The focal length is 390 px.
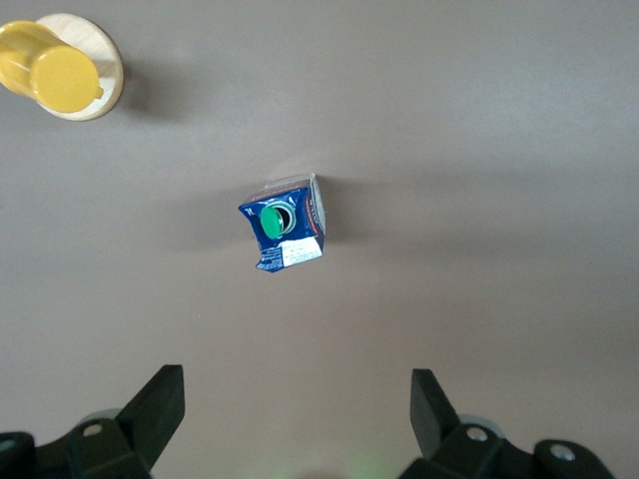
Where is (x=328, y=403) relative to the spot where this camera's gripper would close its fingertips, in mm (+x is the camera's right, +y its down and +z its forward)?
(21, 208, 487)

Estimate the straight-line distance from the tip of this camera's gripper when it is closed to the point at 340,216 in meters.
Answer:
0.42

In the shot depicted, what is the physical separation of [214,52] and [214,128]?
0.10 meters

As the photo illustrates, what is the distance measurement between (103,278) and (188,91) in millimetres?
314

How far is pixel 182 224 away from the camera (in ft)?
1.88

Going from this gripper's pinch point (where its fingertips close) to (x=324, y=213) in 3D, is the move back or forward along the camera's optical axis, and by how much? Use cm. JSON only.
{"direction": "forward", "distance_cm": 40.2}

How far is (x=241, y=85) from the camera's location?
52.4 centimetres

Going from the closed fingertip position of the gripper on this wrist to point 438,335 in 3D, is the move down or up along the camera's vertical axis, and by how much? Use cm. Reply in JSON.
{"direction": "down", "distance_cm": 8.5}

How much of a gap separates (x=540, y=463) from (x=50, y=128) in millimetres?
659

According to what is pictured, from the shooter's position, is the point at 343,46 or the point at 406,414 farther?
the point at 406,414

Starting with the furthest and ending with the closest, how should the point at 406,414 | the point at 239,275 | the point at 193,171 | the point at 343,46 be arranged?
the point at 406,414, the point at 239,275, the point at 193,171, the point at 343,46

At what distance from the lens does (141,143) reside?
1.786 ft

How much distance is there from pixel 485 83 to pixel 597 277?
1.137 feet

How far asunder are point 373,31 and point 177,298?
18.92 inches

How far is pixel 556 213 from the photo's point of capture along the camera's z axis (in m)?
0.57

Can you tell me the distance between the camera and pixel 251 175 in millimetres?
555

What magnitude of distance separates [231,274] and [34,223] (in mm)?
301

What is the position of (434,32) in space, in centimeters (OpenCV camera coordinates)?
(14.8, -28.0, 50.8)

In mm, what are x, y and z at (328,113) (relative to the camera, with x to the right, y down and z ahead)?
(9, -180, 534)

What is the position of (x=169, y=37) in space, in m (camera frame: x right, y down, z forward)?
(-0.204, -0.274, 0.509)

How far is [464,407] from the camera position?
2.142 feet

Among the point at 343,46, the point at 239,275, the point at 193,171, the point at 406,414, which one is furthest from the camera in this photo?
the point at 406,414

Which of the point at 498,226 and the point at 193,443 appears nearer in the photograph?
the point at 498,226

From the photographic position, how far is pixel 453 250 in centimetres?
58.4

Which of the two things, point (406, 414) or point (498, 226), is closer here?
point (498, 226)

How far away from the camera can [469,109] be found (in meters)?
0.53

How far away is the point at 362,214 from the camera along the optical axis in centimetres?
57.0
